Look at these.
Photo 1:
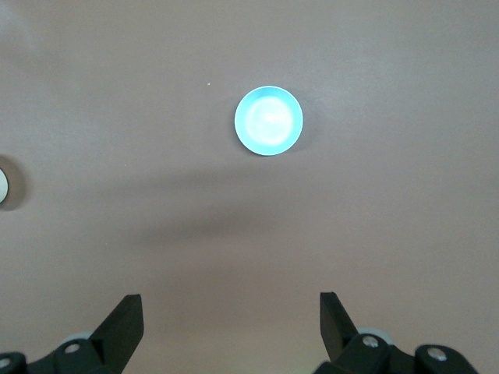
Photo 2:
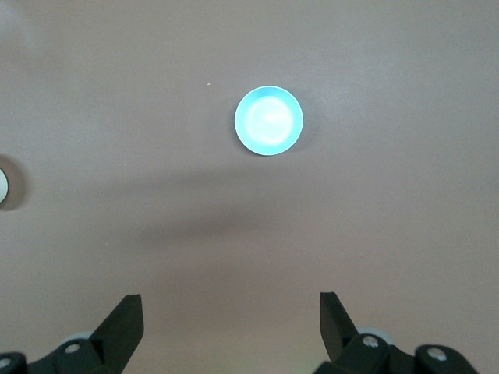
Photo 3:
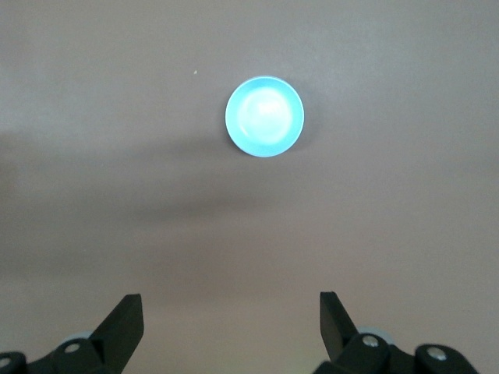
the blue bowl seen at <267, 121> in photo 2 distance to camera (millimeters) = 569
